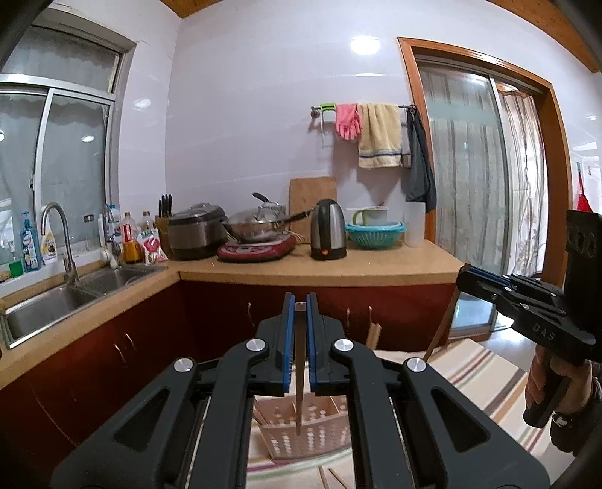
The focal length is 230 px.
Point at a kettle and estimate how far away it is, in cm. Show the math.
Position in the image: (329, 238)
Edge pixels: (310, 229), (344, 229)
Span in pixels = 344 - 310 = 34 px
True span ≈ 13.4 cm
Distance = focal length · true span / span in pixels = 230 · 13.4 / 34 = 90.6 cm
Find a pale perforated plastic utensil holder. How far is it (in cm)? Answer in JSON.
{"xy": [324, 427], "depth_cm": 26.2}
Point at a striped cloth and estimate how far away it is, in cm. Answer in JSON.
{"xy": [462, 355], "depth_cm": 49.0}
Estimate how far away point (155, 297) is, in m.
0.724
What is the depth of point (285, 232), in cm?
112.2
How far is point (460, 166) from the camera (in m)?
1.290
